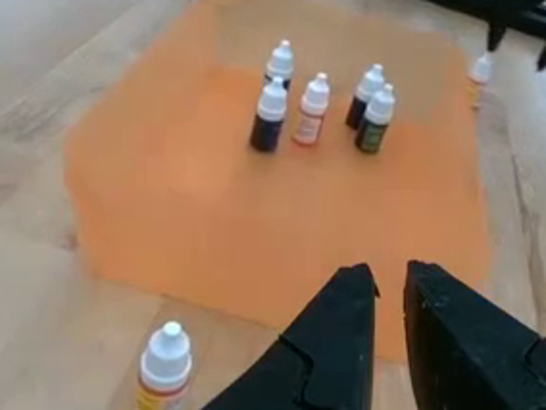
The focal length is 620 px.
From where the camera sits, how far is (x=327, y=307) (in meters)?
0.09

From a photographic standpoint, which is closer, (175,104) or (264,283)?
(264,283)

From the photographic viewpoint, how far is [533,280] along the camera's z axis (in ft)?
1.18

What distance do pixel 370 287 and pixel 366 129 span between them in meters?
0.34

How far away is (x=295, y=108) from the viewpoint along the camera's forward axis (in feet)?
1.49

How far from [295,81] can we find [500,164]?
16.9 centimetres

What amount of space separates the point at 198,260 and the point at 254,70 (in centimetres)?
23.3

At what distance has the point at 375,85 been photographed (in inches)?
16.16

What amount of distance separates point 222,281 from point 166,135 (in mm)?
134

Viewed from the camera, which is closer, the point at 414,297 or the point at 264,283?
the point at 414,297

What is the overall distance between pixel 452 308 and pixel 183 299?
229mm

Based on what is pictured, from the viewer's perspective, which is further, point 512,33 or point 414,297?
point 512,33

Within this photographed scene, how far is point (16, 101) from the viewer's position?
390mm

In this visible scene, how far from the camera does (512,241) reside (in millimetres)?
388

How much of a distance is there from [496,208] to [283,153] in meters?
0.15

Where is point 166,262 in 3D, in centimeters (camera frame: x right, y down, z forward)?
(-4.8, 2.6, 29.2)

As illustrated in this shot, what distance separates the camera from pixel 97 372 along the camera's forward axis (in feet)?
0.86

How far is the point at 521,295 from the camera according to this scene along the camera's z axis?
348 millimetres

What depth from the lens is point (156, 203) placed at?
271 millimetres

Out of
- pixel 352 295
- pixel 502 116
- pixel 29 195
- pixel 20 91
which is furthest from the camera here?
pixel 502 116

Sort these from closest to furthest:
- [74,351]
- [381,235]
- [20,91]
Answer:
[74,351]
[381,235]
[20,91]

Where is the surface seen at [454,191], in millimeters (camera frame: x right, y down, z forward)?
(124, -9, 415)

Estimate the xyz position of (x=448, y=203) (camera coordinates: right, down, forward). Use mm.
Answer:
(116, -1, 403)
